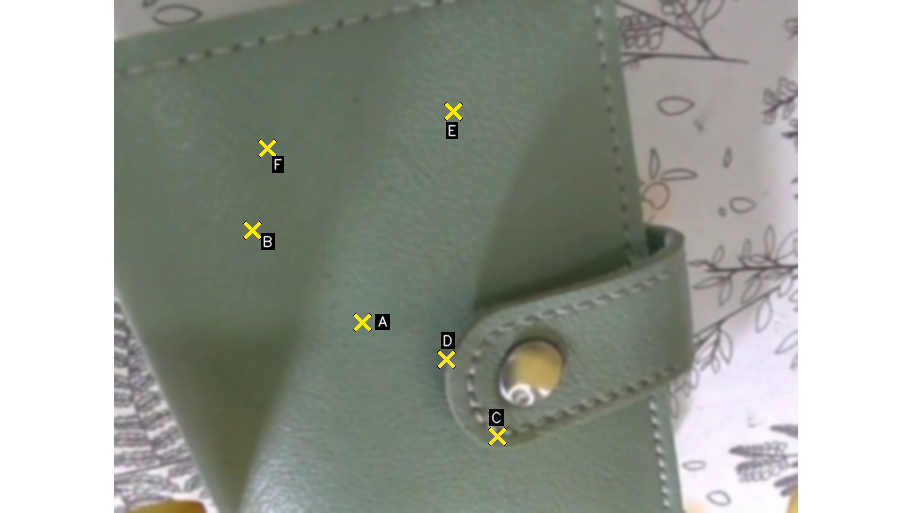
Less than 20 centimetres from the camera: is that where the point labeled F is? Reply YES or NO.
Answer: YES
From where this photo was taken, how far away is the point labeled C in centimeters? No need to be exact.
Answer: 9 centimetres from the camera.
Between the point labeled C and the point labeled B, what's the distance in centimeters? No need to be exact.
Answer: Straight line: 4 centimetres.
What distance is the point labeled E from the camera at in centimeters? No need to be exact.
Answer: Approximately 8 centimetres.
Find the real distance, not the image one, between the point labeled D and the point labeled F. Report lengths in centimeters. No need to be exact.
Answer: Approximately 4 centimetres.
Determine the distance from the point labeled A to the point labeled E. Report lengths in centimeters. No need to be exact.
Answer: Just about 3 centimetres.
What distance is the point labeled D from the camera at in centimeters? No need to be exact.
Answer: It's 9 centimetres away.
